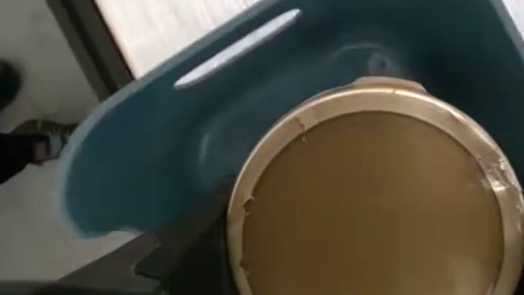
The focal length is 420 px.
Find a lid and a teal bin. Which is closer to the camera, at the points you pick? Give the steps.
Lid: pixel (376, 216), depth ≈ 8.3 cm
Teal bin: pixel (396, 12), depth ≈ 16.3 cm
Depths: 8.3 < 16.3
Closer: lid
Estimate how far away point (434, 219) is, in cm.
8.2
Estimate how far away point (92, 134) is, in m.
0.119
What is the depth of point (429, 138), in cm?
8.1
